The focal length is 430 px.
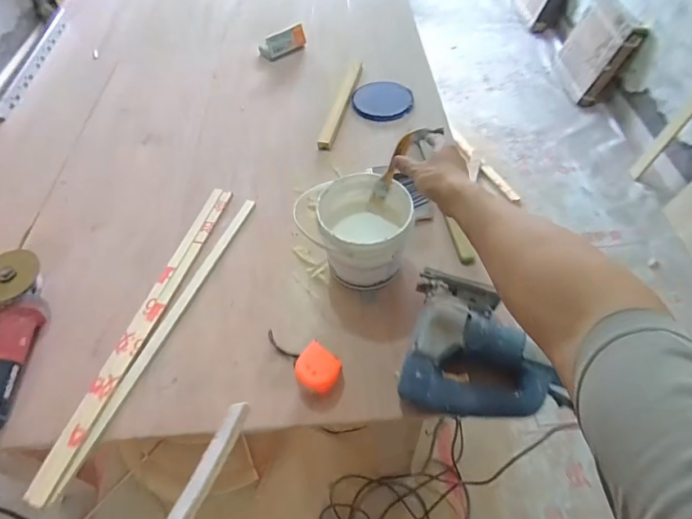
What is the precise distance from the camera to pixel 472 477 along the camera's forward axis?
4.089 ft

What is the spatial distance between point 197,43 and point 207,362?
3.483ft

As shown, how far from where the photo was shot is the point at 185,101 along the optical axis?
113.1 cm

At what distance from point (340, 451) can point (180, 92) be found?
1.09m

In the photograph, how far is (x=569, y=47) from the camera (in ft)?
7.04

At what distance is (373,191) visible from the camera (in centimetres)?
75.3

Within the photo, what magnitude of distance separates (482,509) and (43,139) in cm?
153.9

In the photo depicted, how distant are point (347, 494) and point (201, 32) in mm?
1457

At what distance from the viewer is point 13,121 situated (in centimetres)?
111.7

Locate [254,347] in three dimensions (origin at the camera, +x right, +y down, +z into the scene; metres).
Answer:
(-0.150, 0.143, 0.709)

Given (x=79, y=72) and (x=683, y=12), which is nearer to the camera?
(x=79, y=72)

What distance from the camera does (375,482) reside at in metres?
1.23

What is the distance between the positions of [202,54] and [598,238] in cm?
155.9

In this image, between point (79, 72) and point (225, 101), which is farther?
point (79, 72)

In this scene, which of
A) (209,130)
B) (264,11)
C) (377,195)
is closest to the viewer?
(377,195)

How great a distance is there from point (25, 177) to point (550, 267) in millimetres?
1140

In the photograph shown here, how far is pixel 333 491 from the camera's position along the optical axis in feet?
4.01

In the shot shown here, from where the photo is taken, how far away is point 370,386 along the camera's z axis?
26.31 inches

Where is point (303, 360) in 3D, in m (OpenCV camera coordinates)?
(-0.063, 0.150, 0.645)

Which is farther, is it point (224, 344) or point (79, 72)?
point (79, 72)

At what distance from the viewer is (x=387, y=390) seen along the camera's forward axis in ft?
2.17

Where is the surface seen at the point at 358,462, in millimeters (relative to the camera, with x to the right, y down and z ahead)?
(35, 585, 1250)

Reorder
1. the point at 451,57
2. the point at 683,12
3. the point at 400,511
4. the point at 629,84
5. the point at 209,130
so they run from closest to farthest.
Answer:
the point at 209,130, the point at 400,511, the point at 683,12, the point at 629,84, the point at 451,57
